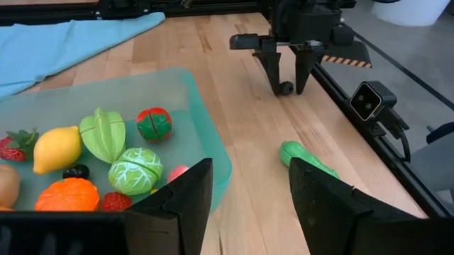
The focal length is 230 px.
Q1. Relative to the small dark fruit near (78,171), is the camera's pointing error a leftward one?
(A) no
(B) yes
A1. (A)

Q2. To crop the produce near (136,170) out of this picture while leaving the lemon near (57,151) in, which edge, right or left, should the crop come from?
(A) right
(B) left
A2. (A)

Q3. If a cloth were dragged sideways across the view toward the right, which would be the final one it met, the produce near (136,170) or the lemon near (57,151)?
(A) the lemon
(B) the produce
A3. (B)

